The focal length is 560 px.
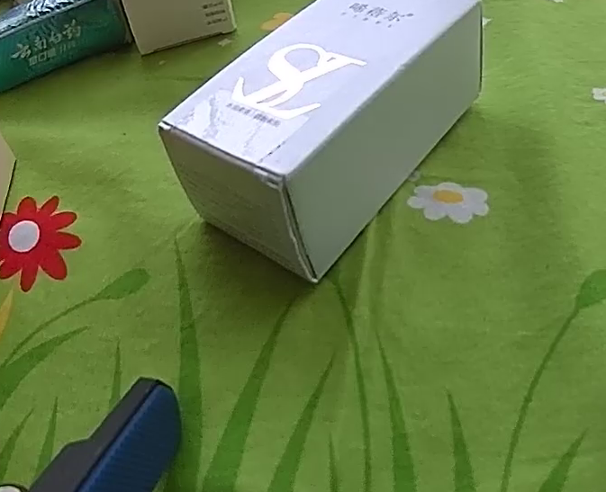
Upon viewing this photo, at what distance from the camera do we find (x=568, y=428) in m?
0.10

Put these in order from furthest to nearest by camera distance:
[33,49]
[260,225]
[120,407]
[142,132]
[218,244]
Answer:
[33,49] → [142,132] → [218,244] → [260,225] → [120,407]

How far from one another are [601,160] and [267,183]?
0.330 feet

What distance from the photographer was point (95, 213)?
0.16m

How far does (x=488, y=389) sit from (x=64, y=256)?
4.72 inches

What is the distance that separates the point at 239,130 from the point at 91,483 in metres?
0.08

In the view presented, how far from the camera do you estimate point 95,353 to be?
0.435 ft

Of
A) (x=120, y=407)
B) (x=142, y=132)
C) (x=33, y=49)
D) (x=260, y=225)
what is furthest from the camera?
(x=33, y=49)

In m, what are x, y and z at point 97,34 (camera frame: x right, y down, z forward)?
(-0.087, -0.083, 0.204)

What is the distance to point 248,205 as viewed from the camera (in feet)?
0.40

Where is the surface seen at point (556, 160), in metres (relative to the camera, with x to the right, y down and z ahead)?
(0.072, -0.025, 0.146)

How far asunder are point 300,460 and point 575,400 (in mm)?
60

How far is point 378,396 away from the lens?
115 millimetres

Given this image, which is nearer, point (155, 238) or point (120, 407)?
point (120, 407)

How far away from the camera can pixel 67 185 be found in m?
0.17

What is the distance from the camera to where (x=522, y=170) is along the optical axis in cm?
14.5

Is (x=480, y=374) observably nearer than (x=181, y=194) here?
Yes

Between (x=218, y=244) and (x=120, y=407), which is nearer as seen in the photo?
(x=120, y=407)

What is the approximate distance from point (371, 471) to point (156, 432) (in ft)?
0.14

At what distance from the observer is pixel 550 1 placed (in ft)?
0.64

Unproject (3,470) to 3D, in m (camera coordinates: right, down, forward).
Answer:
(-0.078, 0.056, 0.117)

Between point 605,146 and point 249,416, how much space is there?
12.6 centimetres

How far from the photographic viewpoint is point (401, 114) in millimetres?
129
